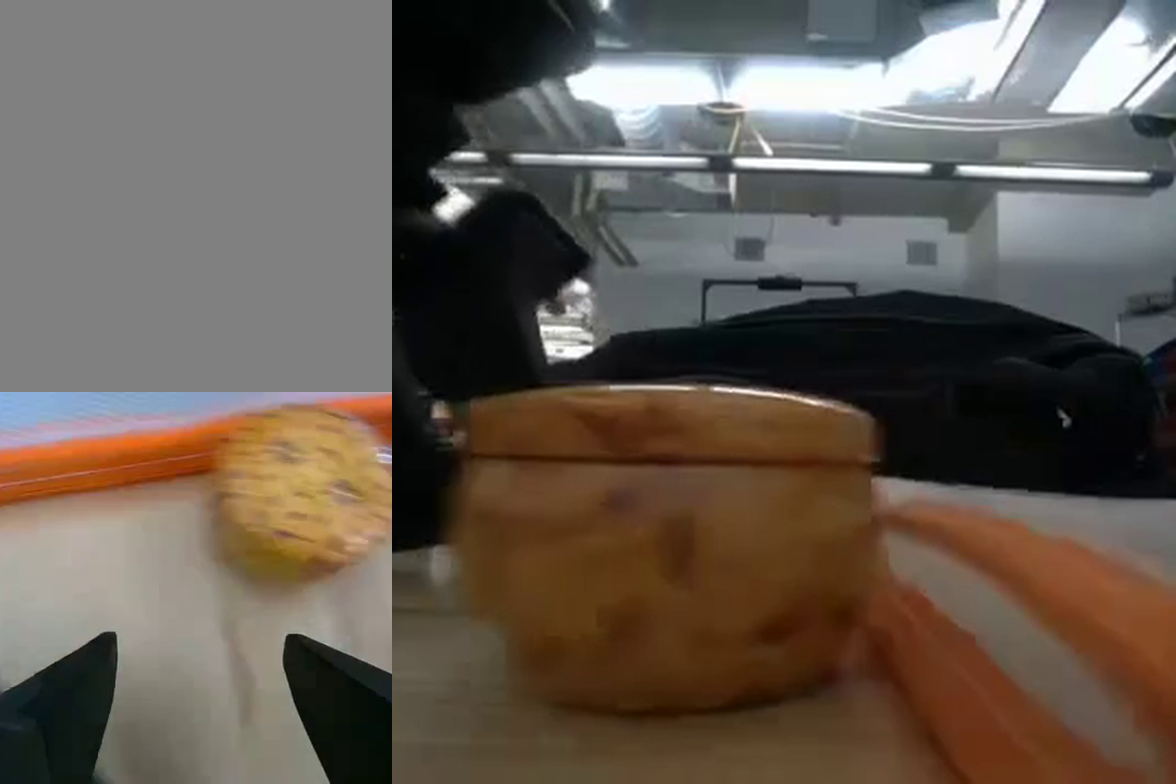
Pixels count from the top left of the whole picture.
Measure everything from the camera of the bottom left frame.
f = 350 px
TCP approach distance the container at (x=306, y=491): 4 cm
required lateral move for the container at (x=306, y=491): right
